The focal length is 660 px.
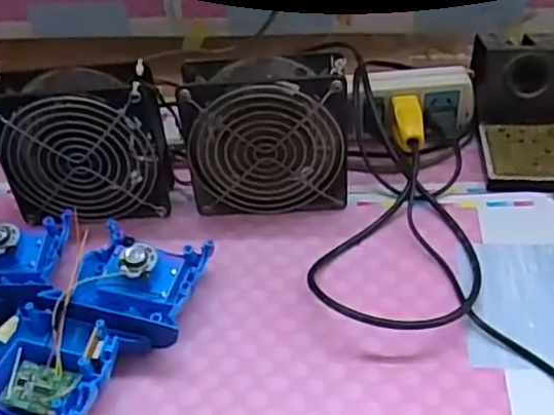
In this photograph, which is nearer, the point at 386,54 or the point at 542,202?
the point at 542,202

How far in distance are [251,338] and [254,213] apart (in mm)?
130

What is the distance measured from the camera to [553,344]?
41.4cm

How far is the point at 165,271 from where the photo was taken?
1.455ft

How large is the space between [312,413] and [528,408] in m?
0.124

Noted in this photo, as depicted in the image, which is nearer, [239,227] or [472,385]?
[472,385]

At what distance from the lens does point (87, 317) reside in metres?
0.416

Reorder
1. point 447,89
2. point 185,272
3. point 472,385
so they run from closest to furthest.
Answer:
point 472,385
point 185,272
point 447,89

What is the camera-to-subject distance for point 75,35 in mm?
709

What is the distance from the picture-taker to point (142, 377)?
416 mm

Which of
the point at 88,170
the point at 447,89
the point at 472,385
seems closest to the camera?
the point at 472,385

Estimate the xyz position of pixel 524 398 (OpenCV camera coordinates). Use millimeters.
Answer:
(144, 111, 387)

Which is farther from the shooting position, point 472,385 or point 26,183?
point 26,183

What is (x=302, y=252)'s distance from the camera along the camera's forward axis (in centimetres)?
49.0

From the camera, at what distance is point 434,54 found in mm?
679

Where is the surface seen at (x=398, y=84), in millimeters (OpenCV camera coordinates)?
(103, -105, 565)

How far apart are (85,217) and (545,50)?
0.393 metres

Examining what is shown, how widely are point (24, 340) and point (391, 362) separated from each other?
0.753 feet

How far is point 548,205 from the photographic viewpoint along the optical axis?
0.505 m

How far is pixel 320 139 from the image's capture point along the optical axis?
1.583ft

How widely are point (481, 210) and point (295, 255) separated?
0.149m

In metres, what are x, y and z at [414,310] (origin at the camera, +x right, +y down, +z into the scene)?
(0.091, 0.068, 0.438)

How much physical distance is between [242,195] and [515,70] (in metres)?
0.246
